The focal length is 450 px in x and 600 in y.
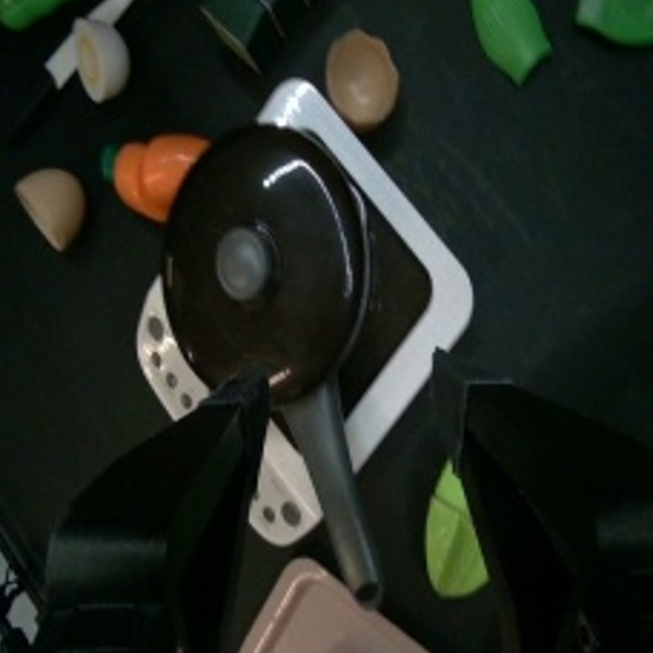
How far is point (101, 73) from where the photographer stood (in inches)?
12.69

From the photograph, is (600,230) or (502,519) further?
(600,230)

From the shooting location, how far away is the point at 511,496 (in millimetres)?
114

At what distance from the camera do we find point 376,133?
310 millimetres

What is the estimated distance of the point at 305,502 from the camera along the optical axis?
0.950ft

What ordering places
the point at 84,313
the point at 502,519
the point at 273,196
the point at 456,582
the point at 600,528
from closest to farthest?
the point at 600,528, the point at 502,519, the point at 273,196, the point at 456,582, the point at 84,313

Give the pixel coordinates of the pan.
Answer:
(262, 262)

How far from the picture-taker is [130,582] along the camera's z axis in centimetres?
7.0

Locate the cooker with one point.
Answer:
[419,305]

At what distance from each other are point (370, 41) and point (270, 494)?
232mm

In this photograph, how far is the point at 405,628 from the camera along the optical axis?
0.992 feet

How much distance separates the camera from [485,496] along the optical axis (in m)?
0.115

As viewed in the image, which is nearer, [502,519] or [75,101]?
[502,519]

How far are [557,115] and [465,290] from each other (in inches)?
4.42

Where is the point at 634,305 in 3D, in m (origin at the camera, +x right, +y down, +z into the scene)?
(0.194, -0.010, 0.279)

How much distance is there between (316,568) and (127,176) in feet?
0.802

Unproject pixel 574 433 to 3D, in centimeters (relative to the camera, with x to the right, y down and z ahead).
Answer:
(4.9, 1.6, 8.9)

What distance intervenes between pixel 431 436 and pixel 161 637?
25.2 centimetres

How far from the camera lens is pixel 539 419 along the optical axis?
95 mm
